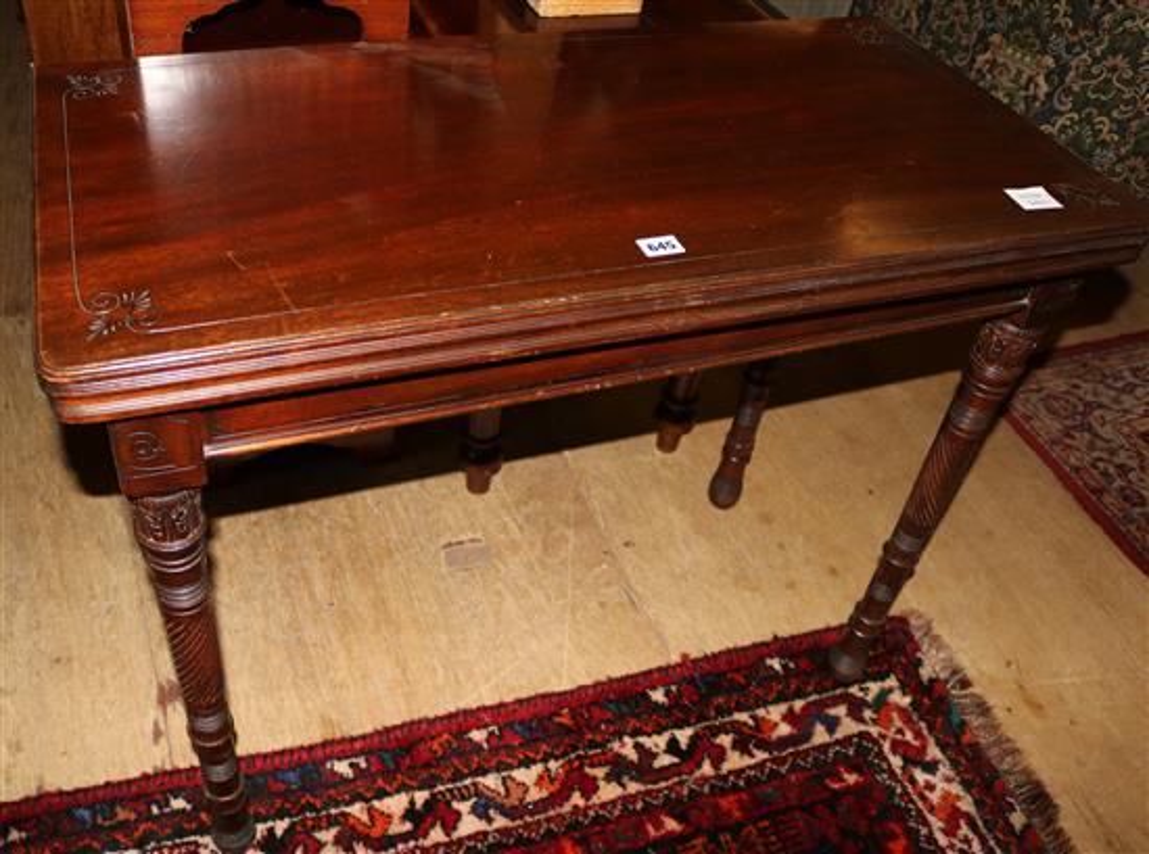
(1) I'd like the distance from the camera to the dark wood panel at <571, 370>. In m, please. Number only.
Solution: 1.69
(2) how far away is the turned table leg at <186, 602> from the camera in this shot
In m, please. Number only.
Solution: 1.69
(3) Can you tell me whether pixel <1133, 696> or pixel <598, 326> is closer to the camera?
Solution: pixel <598, 326>
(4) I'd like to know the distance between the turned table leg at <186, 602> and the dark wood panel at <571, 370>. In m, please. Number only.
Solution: 0.46
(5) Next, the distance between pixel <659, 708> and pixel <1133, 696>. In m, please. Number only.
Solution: 0.73
